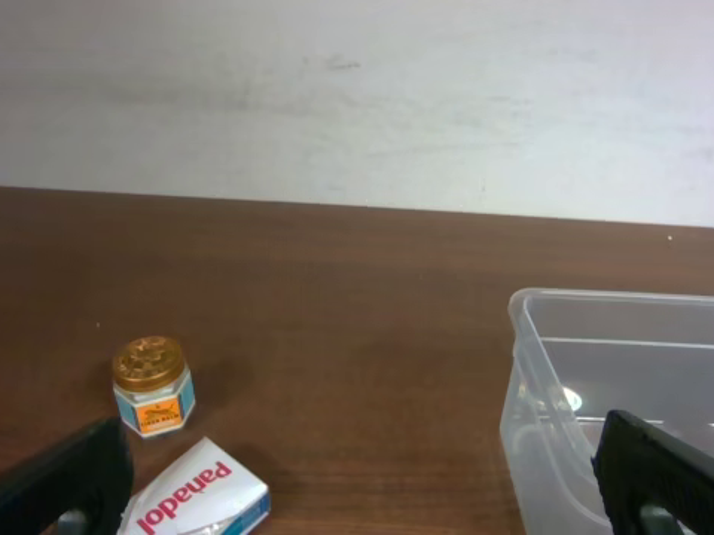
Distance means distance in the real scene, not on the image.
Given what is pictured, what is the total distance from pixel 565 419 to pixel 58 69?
0.635 meters

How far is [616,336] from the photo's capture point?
284 millimetres

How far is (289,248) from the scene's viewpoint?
1.701ft

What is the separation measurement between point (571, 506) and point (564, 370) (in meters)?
0.111

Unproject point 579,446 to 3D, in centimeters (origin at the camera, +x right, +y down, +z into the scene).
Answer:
(9.1, 7.3, 19.3)

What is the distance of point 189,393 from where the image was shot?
0.986 feet

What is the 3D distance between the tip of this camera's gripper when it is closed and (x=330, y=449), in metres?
0.215

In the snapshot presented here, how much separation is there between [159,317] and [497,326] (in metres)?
0.285

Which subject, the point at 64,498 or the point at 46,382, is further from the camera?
the point at 46,382

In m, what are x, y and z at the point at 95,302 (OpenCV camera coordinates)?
(-0.222, 0.030, 0.414)

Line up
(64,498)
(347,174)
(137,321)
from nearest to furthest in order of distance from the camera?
(64,498) → (137,321) → (347,174)

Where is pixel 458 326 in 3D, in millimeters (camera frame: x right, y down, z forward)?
(88, 51, 414)

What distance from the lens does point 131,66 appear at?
0.558m

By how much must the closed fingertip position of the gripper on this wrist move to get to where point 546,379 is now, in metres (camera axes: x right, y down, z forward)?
(0.088, 0.019, 0.130)

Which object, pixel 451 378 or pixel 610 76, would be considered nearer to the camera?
pixel 451 378

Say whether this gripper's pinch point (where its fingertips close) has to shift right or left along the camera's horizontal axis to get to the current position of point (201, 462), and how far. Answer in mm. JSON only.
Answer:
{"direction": "left", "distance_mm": 80}

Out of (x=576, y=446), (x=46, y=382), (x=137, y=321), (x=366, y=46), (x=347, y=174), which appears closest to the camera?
(x=576, y=446)

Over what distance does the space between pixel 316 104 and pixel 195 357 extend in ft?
1.125

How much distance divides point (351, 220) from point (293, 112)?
14.6 cm

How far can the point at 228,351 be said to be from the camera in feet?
1.208

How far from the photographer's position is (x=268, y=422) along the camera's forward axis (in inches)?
12.24

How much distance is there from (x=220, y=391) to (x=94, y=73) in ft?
1.444

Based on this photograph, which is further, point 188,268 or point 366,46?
point 366,46

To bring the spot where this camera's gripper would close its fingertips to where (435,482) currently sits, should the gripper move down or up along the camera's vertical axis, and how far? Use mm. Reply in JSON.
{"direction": "down", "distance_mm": 91}

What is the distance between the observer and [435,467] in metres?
0.288

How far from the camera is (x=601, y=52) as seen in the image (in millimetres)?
535

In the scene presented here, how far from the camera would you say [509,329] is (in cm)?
41.4
